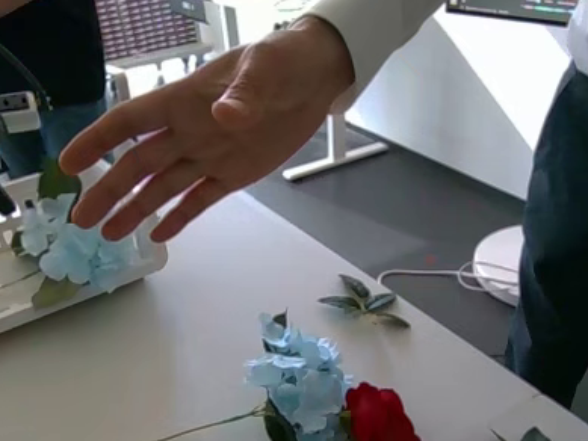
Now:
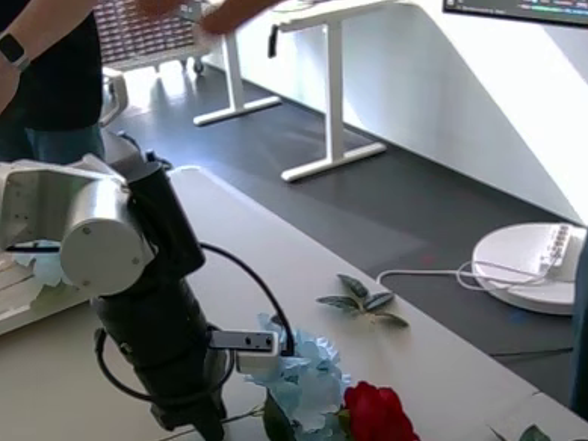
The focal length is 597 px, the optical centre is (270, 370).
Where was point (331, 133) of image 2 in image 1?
[333, 132]
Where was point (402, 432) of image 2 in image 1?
[403, 434]
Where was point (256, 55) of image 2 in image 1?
hidden
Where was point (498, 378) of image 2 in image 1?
[499, 380]
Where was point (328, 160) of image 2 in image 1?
[330, 159]
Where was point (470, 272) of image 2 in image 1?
[471, 273]
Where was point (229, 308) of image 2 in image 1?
[230, 308]
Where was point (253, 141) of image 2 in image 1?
hidden
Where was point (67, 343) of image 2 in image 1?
[68, 342]
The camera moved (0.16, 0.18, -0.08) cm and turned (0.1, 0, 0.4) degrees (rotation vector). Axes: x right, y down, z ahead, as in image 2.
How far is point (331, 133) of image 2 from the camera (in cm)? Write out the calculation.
In image 1: (333, 132)
Lens distortion: small
Corrected for the turn = (333, 132) rotated by (-0.1, 0, -0.4) degrees = (331, 133)
Disparity in x = 331 − 331 = 0 px, too small to triangulate
Depth ≈ 287.8 cm
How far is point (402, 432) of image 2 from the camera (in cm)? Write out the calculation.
In image 1: (403, 434)
Lens distortion: small
Corrected for the turn = (403, 434) rotated by (-0.1, 0, -0.4) degrees = (403, 434)
Disparity in y = 434 − 432 = 2 px, too small to triangulate
Depth ≈ 57.4 cm
